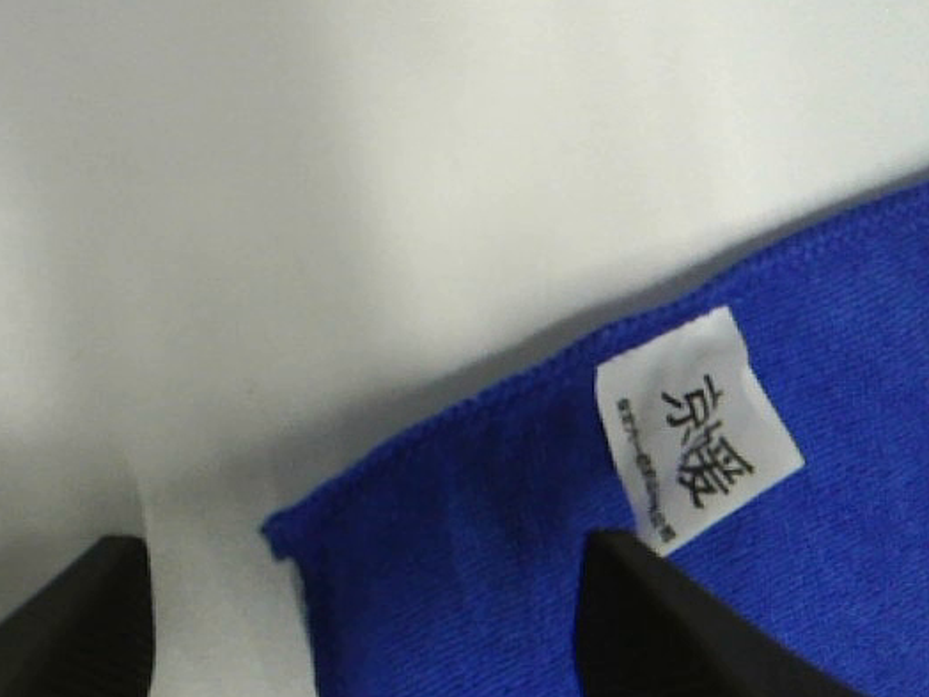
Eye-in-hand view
I need the width of the tag.
The real width of the tag is roughly 2.5 cm.
Where along the depth axis is the tag, counting from the camera?
The z-distance from the camera to the tag is 13.4 cm.
